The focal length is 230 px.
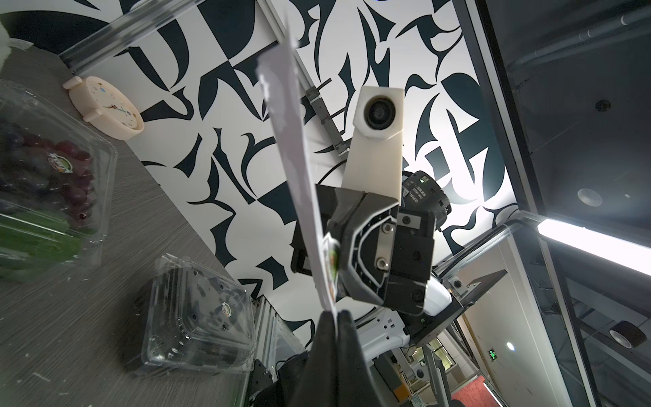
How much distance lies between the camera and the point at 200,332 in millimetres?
326

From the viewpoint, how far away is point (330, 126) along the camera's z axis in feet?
2.084

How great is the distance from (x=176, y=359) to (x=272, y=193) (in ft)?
1.418

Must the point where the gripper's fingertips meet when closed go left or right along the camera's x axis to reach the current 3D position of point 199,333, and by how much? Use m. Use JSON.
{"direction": "left", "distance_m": 0.188}

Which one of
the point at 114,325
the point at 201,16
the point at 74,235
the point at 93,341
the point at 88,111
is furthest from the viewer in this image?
the point at 201,16

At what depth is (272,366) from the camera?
1.940 ft

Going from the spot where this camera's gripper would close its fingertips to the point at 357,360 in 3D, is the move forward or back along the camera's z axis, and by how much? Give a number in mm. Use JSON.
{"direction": "back", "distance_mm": 26}

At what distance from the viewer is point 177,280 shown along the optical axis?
0.347 metres

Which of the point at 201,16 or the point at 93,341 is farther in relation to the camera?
the point at 201,16

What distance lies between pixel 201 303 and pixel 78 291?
14.7 cm

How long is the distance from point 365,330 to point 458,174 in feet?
1.874

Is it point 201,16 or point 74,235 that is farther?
point 201,16

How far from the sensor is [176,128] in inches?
23.86

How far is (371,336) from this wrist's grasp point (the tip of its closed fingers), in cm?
40.7

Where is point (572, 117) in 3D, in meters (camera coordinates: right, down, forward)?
(2.217, -0.675, 2.083)

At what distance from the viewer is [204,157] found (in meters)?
0.631

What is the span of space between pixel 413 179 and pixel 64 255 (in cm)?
37.2

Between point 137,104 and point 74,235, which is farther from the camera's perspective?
point 137,104

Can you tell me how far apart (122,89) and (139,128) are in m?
0.118

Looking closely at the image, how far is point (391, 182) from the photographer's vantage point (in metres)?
0.163

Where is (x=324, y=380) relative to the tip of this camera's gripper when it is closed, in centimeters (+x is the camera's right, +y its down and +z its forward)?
(-0.2, -0.5, -3.6)

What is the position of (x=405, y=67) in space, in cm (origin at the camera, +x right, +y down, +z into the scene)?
(21.8, -35.4, 66.9)

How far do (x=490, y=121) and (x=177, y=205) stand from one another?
3.248 ft

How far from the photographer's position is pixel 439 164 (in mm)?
744

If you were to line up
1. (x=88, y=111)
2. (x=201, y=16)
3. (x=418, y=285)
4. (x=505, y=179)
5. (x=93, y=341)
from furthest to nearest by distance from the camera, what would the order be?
(x=505, y=179) → (x=201, y=16) → (x=88, y=111) → (x=93, y=341) → (x=418, y=285)

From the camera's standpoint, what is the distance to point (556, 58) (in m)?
1.709

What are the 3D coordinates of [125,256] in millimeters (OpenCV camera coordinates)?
(-347, 96, 383)
